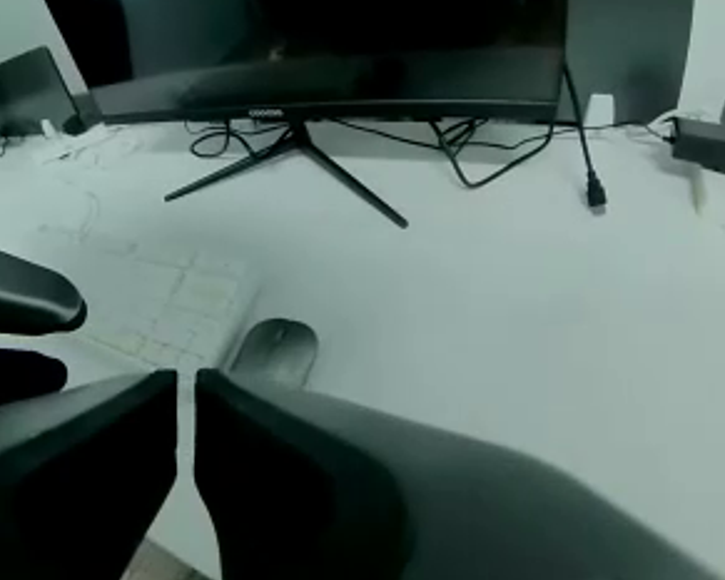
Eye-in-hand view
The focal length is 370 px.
Of the surface at (x=439, y=317) and the surface at (x=459, y=426), which sits deeper in the scene? Return JSON.
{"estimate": "surface at (x=439, y=317)"}
Work out how far the surface at (x=424, y=242) is from the camera's viewpoint. In cm, please. Return JSON.
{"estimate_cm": 39.0}
Distance from camera: which is greater, the surface at (x=6, y=33) or the surface at (x=337, y=252)? Return JSON.
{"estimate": "surface at (x=6, y=33)"}
Report the depth value at the surface at (x=103, y=292). In cm, please. Return JSON.
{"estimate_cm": 31.8}
The surface at (x=424, y=225) — depth in cm? Return JSON.
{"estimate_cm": 40.5}
Give the 3D distance separating the surface at (x=424, y=242) and the surface at (x=439, y=317). In cm, please. Return JSON.
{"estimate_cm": 8.7}
